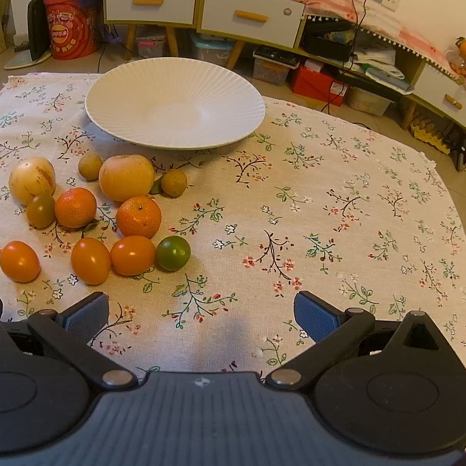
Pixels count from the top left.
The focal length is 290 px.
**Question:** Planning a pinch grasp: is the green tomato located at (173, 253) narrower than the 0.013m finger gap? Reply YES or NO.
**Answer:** NO

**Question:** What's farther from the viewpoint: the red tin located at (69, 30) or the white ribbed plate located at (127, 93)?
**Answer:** the red tin

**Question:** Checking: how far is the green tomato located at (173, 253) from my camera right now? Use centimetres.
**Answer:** 22.0cm

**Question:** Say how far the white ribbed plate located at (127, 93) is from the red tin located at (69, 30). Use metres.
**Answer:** 1.091m

